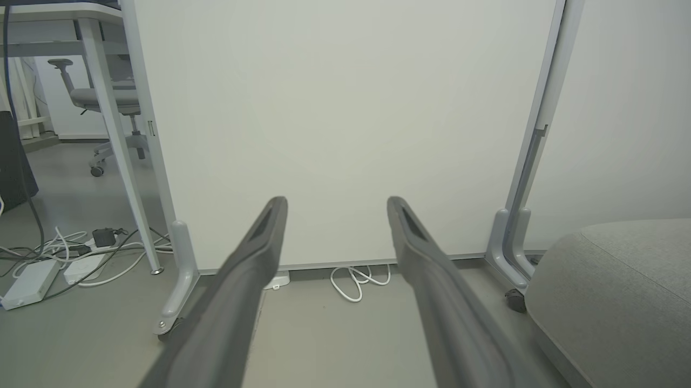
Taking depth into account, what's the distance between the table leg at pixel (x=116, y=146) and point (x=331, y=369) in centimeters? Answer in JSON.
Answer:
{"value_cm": 85}
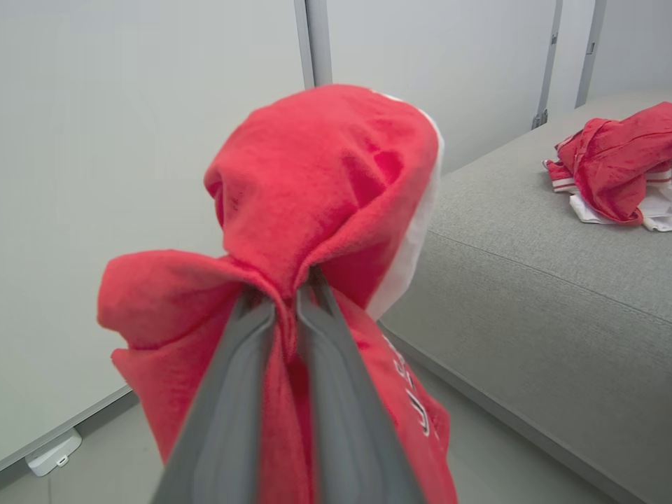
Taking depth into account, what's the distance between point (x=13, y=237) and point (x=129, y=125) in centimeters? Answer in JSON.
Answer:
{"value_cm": 24}
